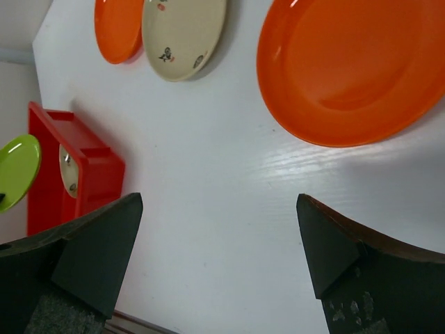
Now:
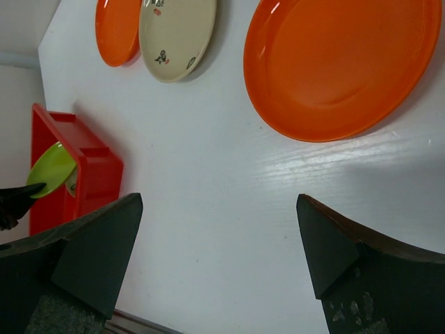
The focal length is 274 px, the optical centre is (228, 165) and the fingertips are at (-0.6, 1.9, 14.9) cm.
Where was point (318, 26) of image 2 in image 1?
[339, 24]
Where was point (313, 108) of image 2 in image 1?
[332, 112]
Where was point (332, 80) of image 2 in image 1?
[352, 83]
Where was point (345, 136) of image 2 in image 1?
[367, 142]
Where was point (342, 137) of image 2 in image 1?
[364, 143]
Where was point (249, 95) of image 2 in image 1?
[263, 97]
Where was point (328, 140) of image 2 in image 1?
[349, 145]
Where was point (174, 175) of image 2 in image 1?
[179, 176]
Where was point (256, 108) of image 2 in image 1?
[271, 111]
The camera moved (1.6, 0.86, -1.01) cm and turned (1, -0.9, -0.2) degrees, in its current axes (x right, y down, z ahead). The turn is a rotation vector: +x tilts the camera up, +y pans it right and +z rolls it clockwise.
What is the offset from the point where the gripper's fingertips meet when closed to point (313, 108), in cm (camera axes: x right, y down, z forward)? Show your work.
Same point in image 1: (332, 112)
Lens distortion: small
Without the rotation = (332, 112) rotated by (-1, 0.9, 0.2) degrees = (337, 117)
Disparity in x = 337 - 313 = 24 px
Pixels from centre = 337 - 228 = 109 px
Depth = (focal length * move right - pixels from centre * move ahead) / disparity = (274 * 1.6 - 109 * (-1.01)) / 24 = (438.4 - (-110.09)) / 24 = 548.49 / 24 = 22.9 cm
Right of the camera = (x - centre x) * depth / focal length = (313 - 228) * 22.9 / 274 = 7.1 cm
Down from the camera = (y - centre y) * depth / focal length = (108 - 165) * 22.9 / 274 = -4.8 cm
From the fingertips = (right, down, depth) - fingertips = (7.1, -4.8, 22.9) - (-0.6, 1.9, 14.9) = (7.7, -6.7, 8.0) cm
Between the fingers? no
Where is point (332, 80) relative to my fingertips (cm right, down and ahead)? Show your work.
Same point in image 1: (352, 83)
Lens distortion: small
Without the rotation = (352, 83) rotated by (-1, 0.9, 0.2) degrees = (357, 88)
Disparity in x = 357 - 332 = 25 px
Pixels from centre = 357 - 228 = 129 px
Depth = (focal length * move right - pixels from centre * move ahead) / disparity = (274 * 1.6 - 129 * (-1.01)) / 25 = (438.4 - (-130.29)) / 25 = 568.69 / 25 = 22.7 cm
Right of the camera = (x - centre x) * depth / focal length = (332 - 228) * 22.7 / 274 = 8.6 cm
Down from the camera = (y - centre y) * depth / focal length = (80 - 165) * 22.7 / 274 = -7.0 cm
From the fingertips = (right, down, depth) - fingertips = (8.6, -7.0, 22.7) - (-0.6, 1.9, 14.9) = (9.2, -8.9, 7.8) cm
Between the fingers? no
